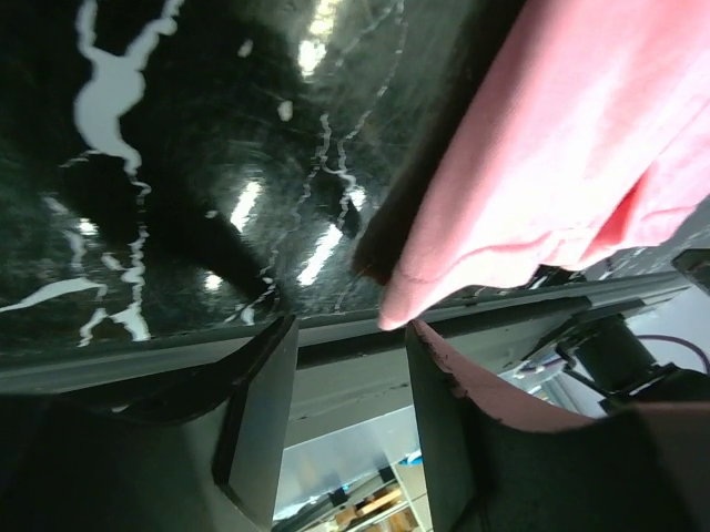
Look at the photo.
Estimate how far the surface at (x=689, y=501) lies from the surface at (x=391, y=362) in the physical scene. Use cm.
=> 23.0 cm
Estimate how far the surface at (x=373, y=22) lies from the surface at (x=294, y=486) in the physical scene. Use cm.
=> 49.0 cm
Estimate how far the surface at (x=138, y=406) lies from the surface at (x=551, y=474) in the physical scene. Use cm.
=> 6.2 cm
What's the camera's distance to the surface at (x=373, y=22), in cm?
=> 7.9 cm
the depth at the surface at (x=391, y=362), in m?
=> 0.256 m
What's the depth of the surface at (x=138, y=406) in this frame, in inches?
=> 2.8 in
